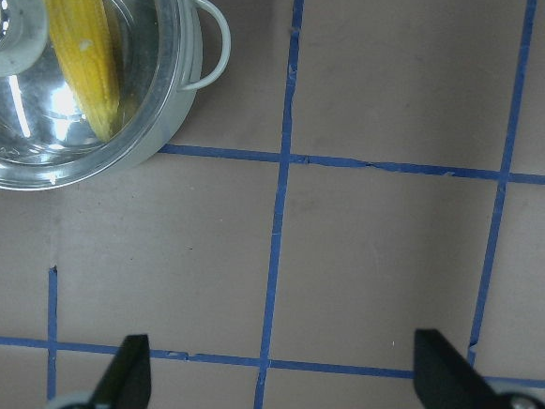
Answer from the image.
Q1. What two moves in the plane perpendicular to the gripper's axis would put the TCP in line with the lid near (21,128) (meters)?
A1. 0.21 meters left, then 0.09 meters up

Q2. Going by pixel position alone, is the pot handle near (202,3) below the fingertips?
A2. no

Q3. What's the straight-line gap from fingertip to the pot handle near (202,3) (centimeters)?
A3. approximately 26 centimeters

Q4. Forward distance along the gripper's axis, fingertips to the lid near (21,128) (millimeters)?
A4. approximately 233 millimeters

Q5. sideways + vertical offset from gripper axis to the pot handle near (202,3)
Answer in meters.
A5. 0.05 meters left, then 0.18 meters up

